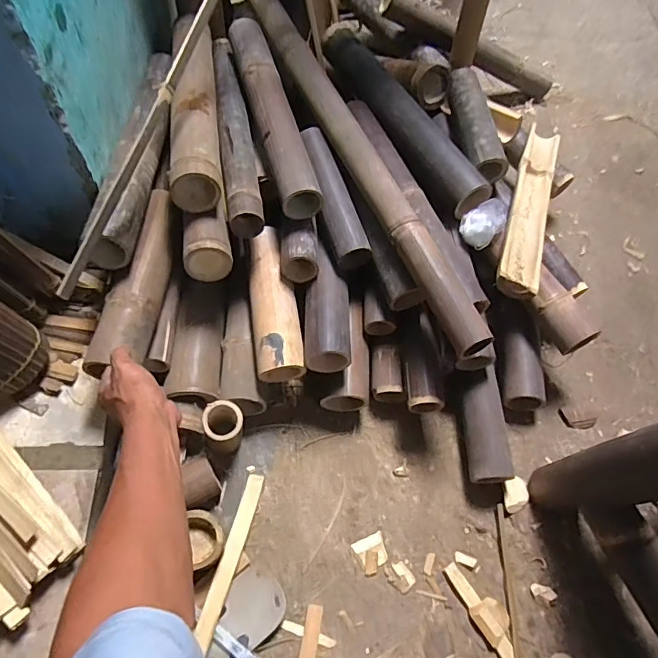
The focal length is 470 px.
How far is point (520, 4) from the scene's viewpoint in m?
1.329

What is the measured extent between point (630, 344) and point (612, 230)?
266 mm

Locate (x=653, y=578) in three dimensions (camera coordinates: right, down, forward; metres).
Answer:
(0.403, 0.310, 0.580)

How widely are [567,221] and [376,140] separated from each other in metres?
0.480

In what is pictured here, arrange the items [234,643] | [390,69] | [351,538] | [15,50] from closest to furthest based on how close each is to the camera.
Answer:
1. [15,50]
2. [234,643]
3. [351,538]
4. [390,69]

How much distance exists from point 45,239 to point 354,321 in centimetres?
50.9

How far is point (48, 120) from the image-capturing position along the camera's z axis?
0.560 meters

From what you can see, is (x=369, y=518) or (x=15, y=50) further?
(x=369, y=518)

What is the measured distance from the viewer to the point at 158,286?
67.0 cm

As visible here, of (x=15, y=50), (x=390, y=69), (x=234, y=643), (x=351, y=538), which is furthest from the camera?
(x=390, y=69)

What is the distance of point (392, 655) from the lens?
622mm

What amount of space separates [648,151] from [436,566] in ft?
3.558

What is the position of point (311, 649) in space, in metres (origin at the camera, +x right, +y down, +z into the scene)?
(-0.023, 0.423, 0.615)

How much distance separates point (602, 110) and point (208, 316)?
1122 mm

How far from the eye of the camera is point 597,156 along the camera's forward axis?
1.106m

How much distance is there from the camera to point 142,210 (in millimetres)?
674

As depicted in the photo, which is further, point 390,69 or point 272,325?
point 390,69

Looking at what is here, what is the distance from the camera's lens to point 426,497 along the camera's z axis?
72.6 cm

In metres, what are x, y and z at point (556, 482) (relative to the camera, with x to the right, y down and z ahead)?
(0.327, 0.222, 0.672)

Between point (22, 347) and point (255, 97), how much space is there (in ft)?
1.674

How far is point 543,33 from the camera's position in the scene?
127.3 cm

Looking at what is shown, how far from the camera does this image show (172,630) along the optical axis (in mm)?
268
